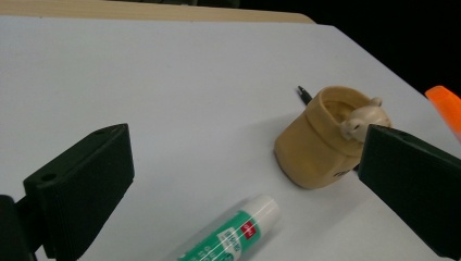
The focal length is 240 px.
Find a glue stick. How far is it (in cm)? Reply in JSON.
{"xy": [233, 238], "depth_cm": 15.8}
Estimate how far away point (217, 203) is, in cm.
19.7
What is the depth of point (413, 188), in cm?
7.3
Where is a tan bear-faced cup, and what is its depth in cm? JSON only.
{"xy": [319, 144], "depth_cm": 19.8}
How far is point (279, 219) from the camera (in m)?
0.20
